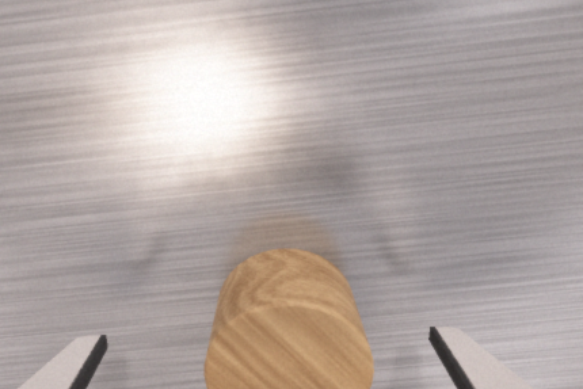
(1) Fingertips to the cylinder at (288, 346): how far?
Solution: About 0.5 inches
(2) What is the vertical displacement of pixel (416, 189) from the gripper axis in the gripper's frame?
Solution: Up 1.6 inches
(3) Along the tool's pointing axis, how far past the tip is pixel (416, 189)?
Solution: About 0.7 inches
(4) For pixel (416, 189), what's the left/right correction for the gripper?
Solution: Right 1.8 inches
